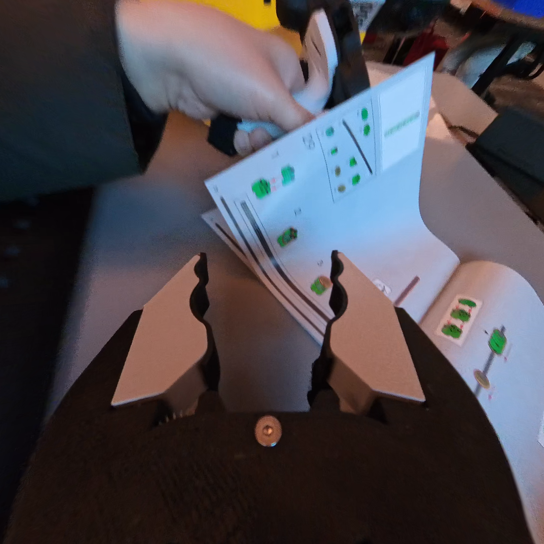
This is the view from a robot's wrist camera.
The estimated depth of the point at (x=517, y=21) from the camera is 50.3 inches.
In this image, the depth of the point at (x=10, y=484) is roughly 4.0 inches.
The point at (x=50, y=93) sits 4.7 inches from the camera.
